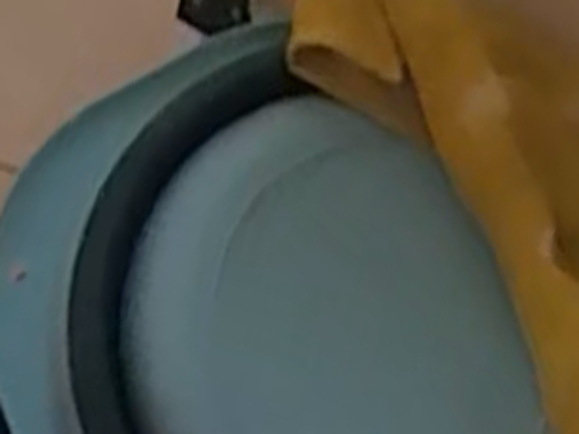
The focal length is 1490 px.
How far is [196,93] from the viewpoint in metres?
0.811

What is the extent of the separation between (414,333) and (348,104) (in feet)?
0.423

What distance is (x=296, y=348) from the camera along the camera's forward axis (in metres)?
0.781

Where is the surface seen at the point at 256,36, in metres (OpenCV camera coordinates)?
(-0.018, -0.101, 0.828)

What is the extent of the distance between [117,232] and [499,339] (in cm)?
21.3

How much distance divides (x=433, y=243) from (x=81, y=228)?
0.612 feet

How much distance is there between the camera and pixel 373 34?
0.789 meters

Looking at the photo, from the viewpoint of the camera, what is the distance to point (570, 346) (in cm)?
81.6

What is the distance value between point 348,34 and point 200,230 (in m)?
0.131

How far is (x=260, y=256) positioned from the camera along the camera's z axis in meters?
0.787

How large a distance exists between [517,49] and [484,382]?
19.9 cm

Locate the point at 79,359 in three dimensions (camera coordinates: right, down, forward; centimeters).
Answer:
(-10.9, 7.4, 78.4)

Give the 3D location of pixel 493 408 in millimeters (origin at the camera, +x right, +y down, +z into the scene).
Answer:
(110, 103, 801)

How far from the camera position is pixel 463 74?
2.574ft

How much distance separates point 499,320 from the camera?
79.3 cm

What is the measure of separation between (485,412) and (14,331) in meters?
0.253

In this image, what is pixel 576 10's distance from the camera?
90.7 cm

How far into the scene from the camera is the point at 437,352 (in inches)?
30.94
